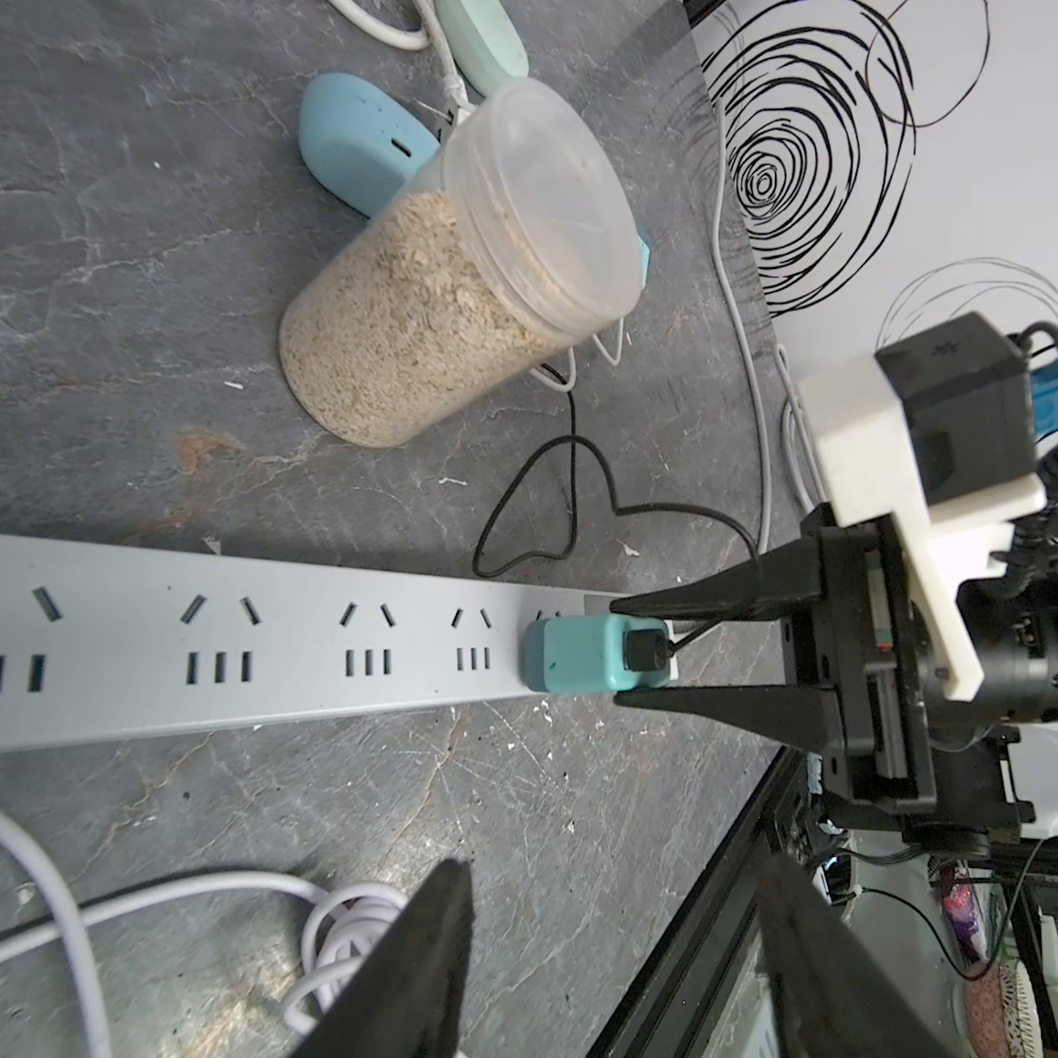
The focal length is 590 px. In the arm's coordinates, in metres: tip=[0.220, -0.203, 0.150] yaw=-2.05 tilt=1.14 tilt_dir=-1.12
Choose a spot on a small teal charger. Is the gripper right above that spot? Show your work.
Small teal charger: pixel (578, 656)
Spot straight below the gripper: (233, 823)
Error right in the image: about 0.092 m
Error up in the image: about 0.052 m
Image right, in the arm's axes = (cos(yaw), sin(yaw)) = (cos(-2.05), sin(-2.05)) = (-0.461, -0.887)
Image up, in the arm's axes = (-sin(yaw), cos(yaw)) = (0.887, -0.461)
Move = error right * image right + error up * image up = 0.092 * (-0.461, -0.887) + 0.052 * (0.887, -0.461) = (0.004, -0.106) m
Target = tip + move = (0.220, -0.203) + (0.004, -0.106) = (0.224, -0.309) m
Length of the move = sqrt(0.004^2 + (-0.106)^2) = 0.106 m
Lined up (within 0.02 m)? 0.106 >= 0.02, so no
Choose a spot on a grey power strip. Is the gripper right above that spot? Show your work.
Grey power strip: pixel (137, 642)
Spot straight below the gripper: (233, 823)
Error right in the image: about -0.037 m
Error up in the image: about 0.044 m
Image right, in the arm's axes = (cos(yaw), sin(yaw)) = (cos(-2.05), sin(-2.05)) = (-0.461, -0.887)
Image up, in the arm's axes = (-sin(yaw), cos(yaw)) = (0.887, -0.461)
Move = error right * image right + error up * image up = -0.037 * (-0.461, -0.887) + 0.044 * (0.887, -0.461) = (0.056, 0.013) m
Target = tip + move = (0.220, -0.203) + (0.056, 0.013) = (0.276, -0.190) m
Length of the move = sqrt(0.056^2 + 0.013^2) = 0.057 m
Lined up (within 0.02 m)? 0.057 >= 0.02, so no
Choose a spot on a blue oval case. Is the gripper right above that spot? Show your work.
Blue oval case: pixel (361, 147)
Spot straight below the gripper: (233, 823)
Error right in the image: about -0.011 m, after correcting for the viewing angle (in raw pixels, the point is right of the landing spot)
Error up in the image: about 0.227 m
Image right, in the arm's axes = (cos(yaw), sin(yaw)) = (cos(-2.05), sin(-2.05)) = (-0.461, -0.887)
Image up, in the arm's axes = (-sin(yaw), cos(yaw)) = (0.887, -0.461)
Move = error right * image right + error up * image up = -0.011 * (-0.461, -0.887) + 0.227 * (0.887, -0.461) = (0.206, -0.095) m
Target = tip + move = (0.220, -0.203) + (0.206, -0.095) = (0.426, -0.298) m
Length of the move = sqrt(0.206^2 + (-0.095)^2) = 0.227 m
Lined up (within 0.02 m)? 0.227 >= 0.02, so no
